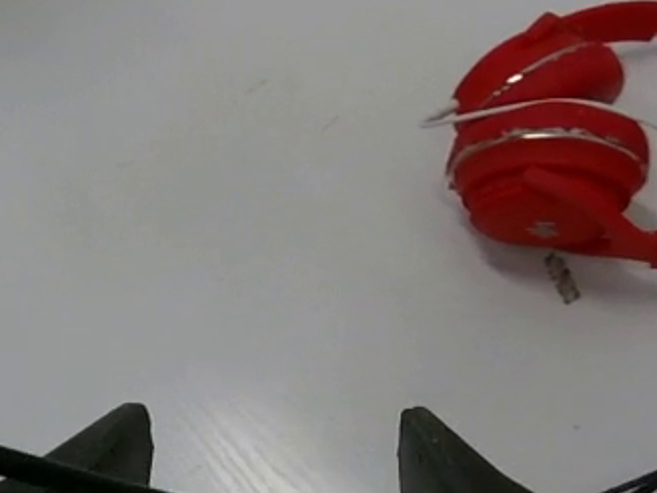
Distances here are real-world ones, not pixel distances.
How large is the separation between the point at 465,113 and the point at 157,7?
30.0 cm

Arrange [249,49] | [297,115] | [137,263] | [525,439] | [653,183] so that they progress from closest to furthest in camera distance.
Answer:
1. [525,439]
2. [653,183]
3. [137,263]
4. [297,115]
5. [249,49]

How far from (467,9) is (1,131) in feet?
1.071

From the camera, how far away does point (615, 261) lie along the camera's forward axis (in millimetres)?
401

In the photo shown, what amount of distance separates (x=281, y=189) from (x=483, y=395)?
17.6 centimetres

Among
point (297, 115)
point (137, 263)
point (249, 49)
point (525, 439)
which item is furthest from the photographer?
point (249, 49)

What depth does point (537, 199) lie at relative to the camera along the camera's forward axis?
361mm

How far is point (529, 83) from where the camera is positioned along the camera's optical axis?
0.381 meters

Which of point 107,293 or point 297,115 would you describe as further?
point 297,115

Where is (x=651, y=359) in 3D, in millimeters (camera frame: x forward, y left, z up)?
(367, -151, -53)

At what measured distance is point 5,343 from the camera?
1.432ft

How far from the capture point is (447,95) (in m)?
0.490

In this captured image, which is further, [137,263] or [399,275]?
[137,263]

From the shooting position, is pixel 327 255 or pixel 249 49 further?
pixel 249 49

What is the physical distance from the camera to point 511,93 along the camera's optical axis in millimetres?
382

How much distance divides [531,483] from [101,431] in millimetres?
263

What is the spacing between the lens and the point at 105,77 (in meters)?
0.559

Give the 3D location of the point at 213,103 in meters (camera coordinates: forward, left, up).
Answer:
(0.524, 0.076, 0.093)

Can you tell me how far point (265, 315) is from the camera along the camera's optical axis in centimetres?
41.8

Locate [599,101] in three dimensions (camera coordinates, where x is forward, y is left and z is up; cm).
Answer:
(39.9, -13.3, 7.1)

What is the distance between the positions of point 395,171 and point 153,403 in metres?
0.190

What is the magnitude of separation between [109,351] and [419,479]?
334mm

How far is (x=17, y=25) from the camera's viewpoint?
2.023 ft
